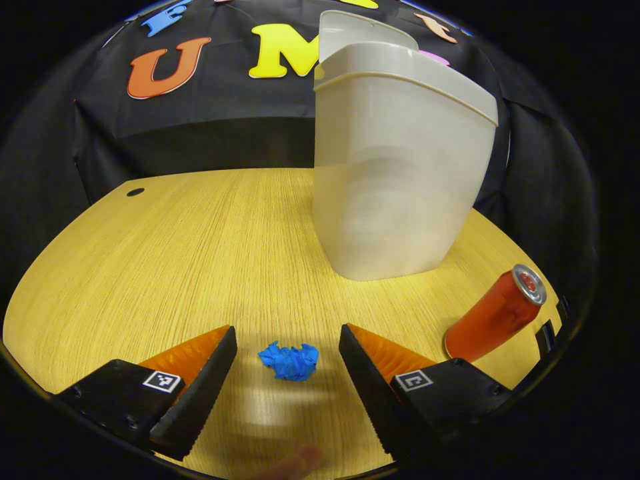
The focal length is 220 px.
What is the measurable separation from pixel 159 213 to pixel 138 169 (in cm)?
35.3

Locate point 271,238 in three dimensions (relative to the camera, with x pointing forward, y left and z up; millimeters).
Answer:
(304, 71, 3)

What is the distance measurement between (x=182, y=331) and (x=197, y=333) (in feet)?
0.052

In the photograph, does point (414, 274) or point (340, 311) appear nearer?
point (340, 311)

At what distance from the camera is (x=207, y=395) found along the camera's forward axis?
6.7 centimetres

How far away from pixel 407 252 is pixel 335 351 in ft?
0.475

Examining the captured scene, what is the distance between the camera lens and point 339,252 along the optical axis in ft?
0.764

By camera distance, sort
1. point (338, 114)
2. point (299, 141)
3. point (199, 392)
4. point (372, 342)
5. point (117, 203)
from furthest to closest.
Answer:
1. point (299, 141)
2. point (117, 203)
3. point (338, 114)
4. point (372, 342)
5. point (199, 392)

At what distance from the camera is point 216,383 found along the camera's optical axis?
3.25 inches

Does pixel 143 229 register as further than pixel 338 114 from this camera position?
Yes

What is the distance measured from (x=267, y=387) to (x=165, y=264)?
211 millimetres

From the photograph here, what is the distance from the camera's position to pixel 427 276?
27.1 centimetres

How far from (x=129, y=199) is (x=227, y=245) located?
0.383 m

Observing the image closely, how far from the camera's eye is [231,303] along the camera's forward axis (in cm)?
19.5

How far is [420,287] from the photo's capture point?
25.1cm

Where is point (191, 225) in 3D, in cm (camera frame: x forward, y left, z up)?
(30.7, 21.1, 3.0)

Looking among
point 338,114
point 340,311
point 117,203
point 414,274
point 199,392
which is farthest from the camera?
point 117,203

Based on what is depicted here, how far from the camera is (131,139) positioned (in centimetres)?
38.7

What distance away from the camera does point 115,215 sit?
11.92 inches

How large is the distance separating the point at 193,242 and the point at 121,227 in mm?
190

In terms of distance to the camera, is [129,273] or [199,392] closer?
[199,392]

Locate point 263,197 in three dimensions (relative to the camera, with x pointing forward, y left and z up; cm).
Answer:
(42.0, 11.4, 10.0)

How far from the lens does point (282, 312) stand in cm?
19.7
